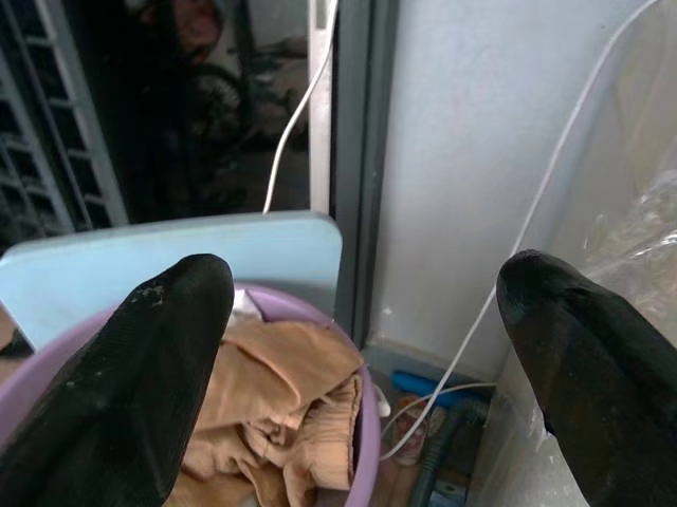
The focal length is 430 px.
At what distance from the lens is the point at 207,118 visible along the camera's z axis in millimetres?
1071

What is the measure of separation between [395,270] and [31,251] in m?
0.687

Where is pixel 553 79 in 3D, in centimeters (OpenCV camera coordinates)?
(32.9, -27.2, 65.6)

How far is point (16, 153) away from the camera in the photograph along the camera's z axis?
1023mm

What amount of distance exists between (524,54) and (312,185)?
1.681 feet

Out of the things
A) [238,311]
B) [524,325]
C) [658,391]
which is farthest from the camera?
[238,311]

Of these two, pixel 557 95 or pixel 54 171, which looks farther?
pixel 54 171

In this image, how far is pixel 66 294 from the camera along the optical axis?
45.4 cm

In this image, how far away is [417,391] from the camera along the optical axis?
39.55 inches

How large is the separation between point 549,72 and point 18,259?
2.441 feet

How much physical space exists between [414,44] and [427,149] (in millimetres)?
183

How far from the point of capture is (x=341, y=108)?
756 mm

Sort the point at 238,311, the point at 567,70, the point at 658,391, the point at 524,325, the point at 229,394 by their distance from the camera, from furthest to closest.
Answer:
the point at 567,70 > the point at 238,311 > the point at 229,394 > the point at 524,325 > the point at 658,391

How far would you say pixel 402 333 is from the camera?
1.037 metres

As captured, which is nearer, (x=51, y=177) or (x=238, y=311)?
(x=238, y=311)

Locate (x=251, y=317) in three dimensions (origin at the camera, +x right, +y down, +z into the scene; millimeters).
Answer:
(-92, 64, 433)

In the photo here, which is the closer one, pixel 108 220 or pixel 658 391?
pixel 658 391

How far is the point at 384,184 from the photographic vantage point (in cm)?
86.4

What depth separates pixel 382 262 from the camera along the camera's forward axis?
0.958 metres

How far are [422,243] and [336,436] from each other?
0.632 metres

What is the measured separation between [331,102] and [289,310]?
56.3 centimetres

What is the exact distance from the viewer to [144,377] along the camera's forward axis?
0.062m

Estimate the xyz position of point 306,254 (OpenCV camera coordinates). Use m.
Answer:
(-0.042, 0.000, 0.497)
